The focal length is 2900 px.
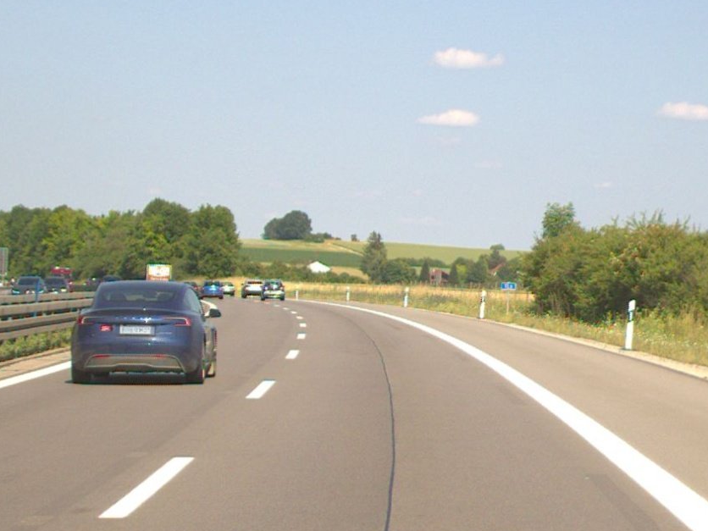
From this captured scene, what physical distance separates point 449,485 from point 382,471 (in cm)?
170

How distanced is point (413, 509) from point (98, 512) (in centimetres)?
201

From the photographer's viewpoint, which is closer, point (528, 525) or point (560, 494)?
point (528, 525)

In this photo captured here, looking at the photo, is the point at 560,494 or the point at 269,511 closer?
the point at 269,511

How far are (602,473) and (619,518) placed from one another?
3.95m

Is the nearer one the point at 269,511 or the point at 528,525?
the point at 528,525

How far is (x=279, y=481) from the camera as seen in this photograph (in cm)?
2087

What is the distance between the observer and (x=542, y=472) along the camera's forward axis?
21.8 m

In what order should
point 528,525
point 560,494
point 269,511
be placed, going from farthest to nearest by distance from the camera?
point 560,494, point 269,511, point 528,525

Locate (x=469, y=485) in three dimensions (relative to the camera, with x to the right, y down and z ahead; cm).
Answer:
(81, 153, 2033)

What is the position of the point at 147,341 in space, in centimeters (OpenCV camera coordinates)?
(-267, 98, 3767)

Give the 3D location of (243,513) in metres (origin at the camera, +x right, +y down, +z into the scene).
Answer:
(-0.69, 1.55, 18.22)

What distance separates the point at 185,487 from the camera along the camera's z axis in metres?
20.2

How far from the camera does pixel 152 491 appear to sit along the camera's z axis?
19824 mm

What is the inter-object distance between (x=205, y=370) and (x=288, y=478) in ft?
55.7

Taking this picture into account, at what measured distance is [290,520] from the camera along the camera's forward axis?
17.6 m

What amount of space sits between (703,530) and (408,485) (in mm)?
3711

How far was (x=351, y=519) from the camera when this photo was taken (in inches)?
695

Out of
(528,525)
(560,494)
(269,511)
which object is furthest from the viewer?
(560,494)

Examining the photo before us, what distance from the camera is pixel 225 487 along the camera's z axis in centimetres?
2010

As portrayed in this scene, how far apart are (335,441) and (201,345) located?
12282 millimetres

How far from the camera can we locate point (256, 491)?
65.7ft

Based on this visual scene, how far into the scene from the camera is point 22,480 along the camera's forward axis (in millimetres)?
20878
